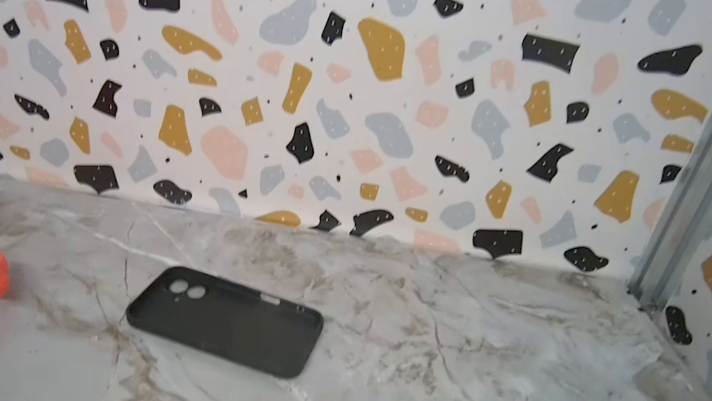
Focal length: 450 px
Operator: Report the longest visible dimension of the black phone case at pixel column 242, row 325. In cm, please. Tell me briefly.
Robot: It's 15.3 centimeters long.
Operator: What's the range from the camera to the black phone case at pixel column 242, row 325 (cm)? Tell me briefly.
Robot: That's 37.1 centimeters.
